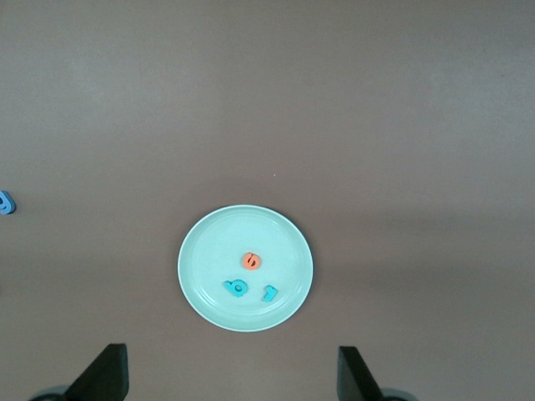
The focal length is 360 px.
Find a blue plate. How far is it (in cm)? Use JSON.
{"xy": [240, 298], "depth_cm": 55.7}
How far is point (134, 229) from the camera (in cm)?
54.2
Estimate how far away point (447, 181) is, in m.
0.508
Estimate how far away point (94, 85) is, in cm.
49.4
